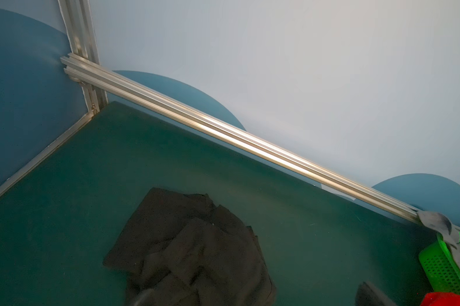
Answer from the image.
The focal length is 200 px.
fingertips to the black cloth near (185, 249) under 0.4 metres? Return JSON.
Answer:
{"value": true}
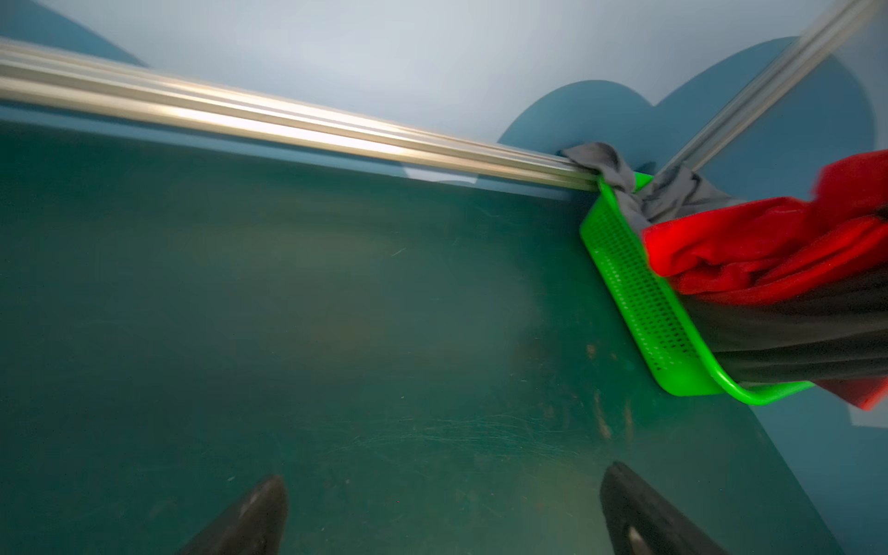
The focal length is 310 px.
fingertips to the green basket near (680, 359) under 1.1 metres? Return JSON.
Answer:
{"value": true}
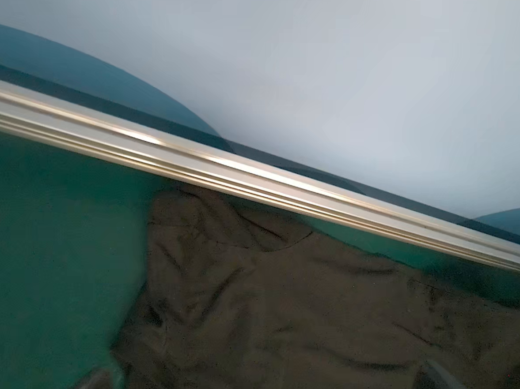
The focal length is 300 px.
fingertips to the black cloth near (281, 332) under 0.2 metres? Return JSON.
Answer:
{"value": false}
